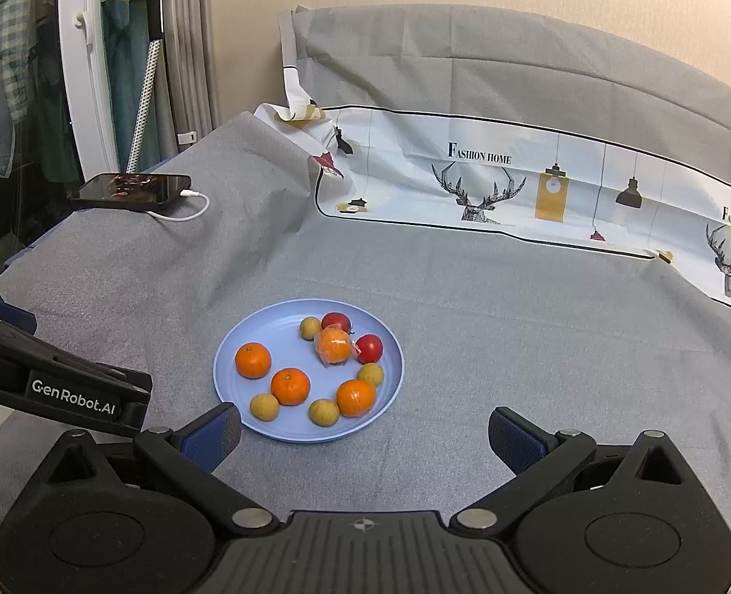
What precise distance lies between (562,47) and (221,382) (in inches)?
31.53

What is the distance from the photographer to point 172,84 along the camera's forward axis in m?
0.771

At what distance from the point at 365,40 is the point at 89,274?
2.234 feet

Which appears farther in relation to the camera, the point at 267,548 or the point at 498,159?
the point at 498,159

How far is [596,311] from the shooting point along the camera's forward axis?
1.640 feet

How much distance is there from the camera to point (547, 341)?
45.5 cm

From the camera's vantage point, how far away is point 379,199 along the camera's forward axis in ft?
2.513

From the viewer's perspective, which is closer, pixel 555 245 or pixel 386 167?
pixel 555 245

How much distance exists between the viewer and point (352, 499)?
0.298m

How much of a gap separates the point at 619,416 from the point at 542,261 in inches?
12.21

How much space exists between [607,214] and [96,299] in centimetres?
84.9

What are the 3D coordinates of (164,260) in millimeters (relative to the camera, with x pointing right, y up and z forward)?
(-226, 44, 387)

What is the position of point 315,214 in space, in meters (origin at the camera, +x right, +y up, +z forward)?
(-0.091, 0.151, 0.688)

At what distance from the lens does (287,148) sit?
576 millimetres

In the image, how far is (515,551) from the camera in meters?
0.046

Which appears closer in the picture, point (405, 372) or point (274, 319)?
point (405, 372)

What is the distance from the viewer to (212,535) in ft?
0.159
